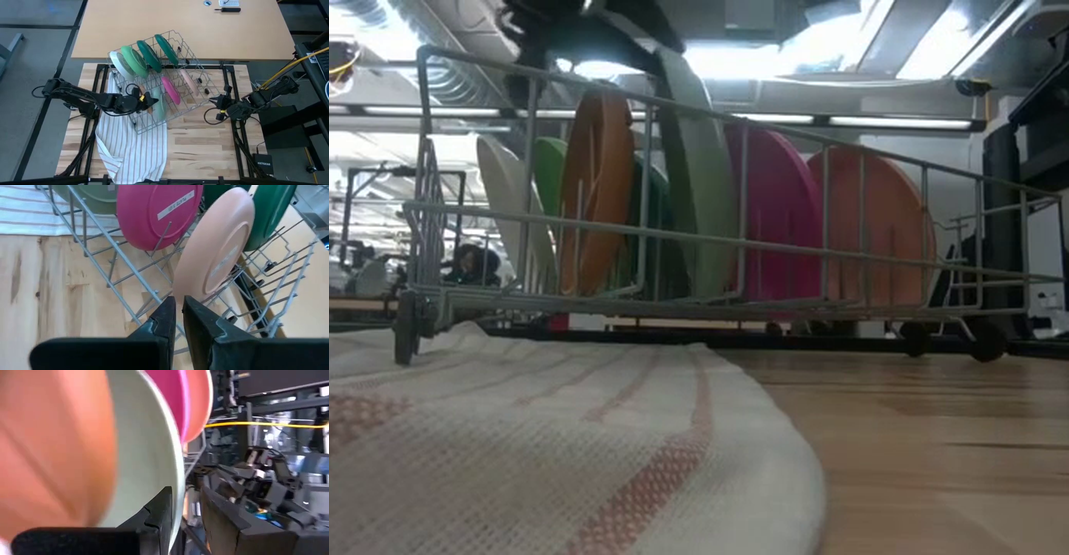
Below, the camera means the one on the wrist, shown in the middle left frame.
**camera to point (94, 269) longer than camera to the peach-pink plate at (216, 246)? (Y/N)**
Y

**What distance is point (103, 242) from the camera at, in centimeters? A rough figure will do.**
36 cm

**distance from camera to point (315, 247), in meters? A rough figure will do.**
0.85 m

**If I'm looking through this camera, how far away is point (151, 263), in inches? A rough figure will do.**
14 in

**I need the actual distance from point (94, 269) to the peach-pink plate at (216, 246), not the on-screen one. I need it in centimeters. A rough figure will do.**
23 cm

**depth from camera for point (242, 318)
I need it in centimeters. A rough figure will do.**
40 cm

